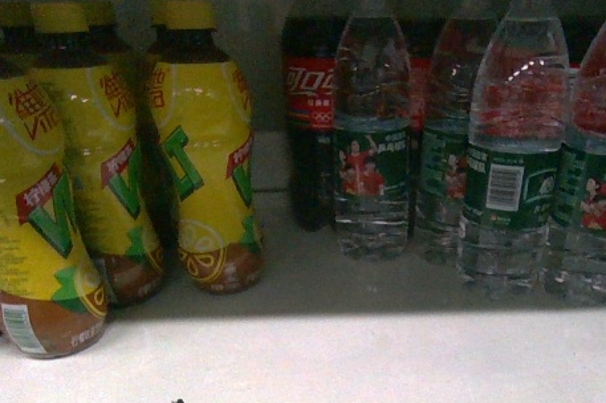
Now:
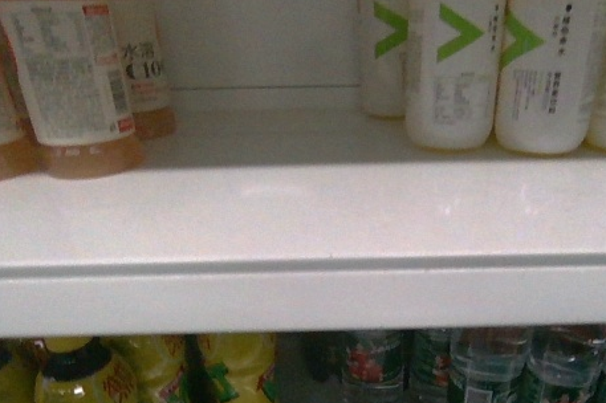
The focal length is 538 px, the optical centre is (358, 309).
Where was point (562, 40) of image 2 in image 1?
out of view
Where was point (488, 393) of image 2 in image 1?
[518, 170]
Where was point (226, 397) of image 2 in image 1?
[187, 186]
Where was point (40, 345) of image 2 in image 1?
out of view
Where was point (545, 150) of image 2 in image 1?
out of view
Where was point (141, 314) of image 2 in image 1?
out of view
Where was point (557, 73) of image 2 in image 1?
out of view
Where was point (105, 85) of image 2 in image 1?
out of view
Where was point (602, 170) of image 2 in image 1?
out of view
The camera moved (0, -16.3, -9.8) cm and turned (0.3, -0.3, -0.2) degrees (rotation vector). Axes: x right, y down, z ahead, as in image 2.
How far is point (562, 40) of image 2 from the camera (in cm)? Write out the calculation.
Same point in image 1: out of view, so can't triangulate
Estimated depth ~ 33.6 cm
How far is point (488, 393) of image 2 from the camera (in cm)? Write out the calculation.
Same point in image 1: (518, 170)
Lens distortion: small
With the camera's turn undone = (518, 170) rotated by (-0.3, 0.3, 0.2) degrees = (521, 173)
Shift in y = 173 - 393 = -220 px
Pixels from centre = 173 - 309 = -136 px
Depth = (focal length * move down - pixels from centre * move ahead) / shift = (538 * (-16.3) - (-136) * (-9.8)) / (-220) = (-8769.4 - 1332.8) / (-220) = -10102.2 / (-220) = 45.9 cm
